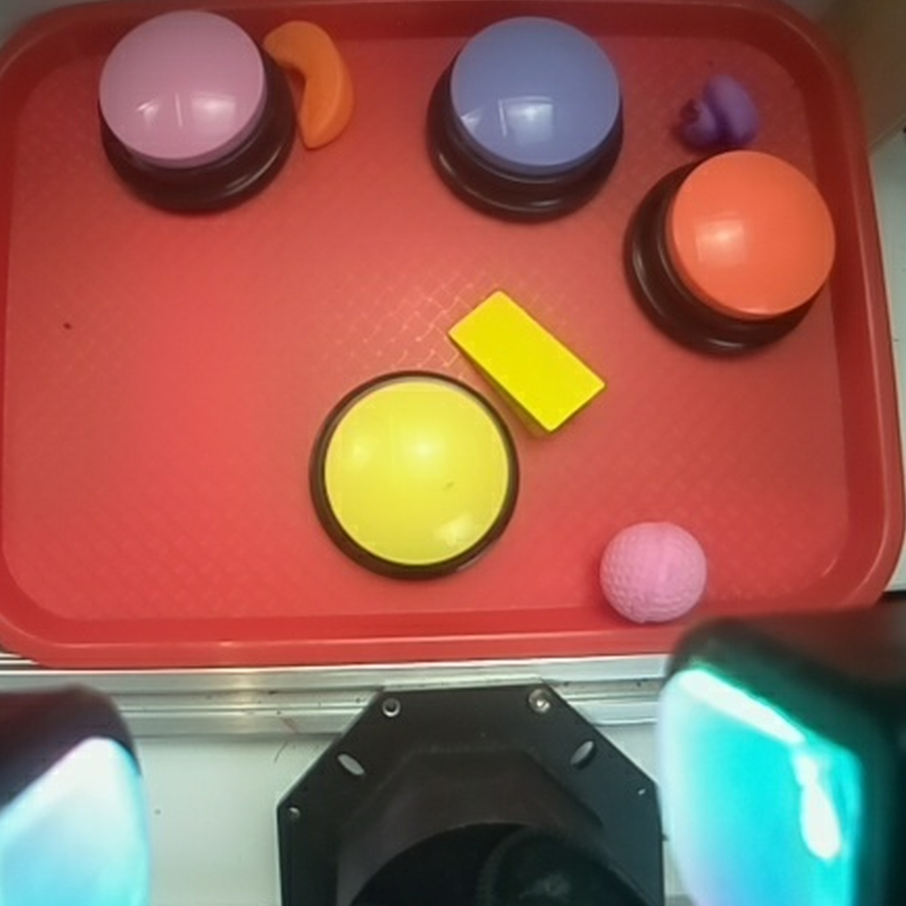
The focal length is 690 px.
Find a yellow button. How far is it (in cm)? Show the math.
Position in the image: (415, 469)
Opposite edges: (311, 475), (515, 475)
Apparent size = 515 - 311 = 204 px
Real size ≈ 8.2 cm
Distance = focal length × real size / apparent size = 690 × 8.2 / 204 = 27.7 cm
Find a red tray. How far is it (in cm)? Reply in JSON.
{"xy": [5, 392], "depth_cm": 29.8}
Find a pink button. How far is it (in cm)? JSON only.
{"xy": [188, 94], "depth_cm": 27.9}
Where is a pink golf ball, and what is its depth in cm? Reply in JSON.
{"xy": [650, 571], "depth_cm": 27.0}
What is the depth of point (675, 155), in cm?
31.2
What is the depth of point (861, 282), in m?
0.296
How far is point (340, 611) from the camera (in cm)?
29.4
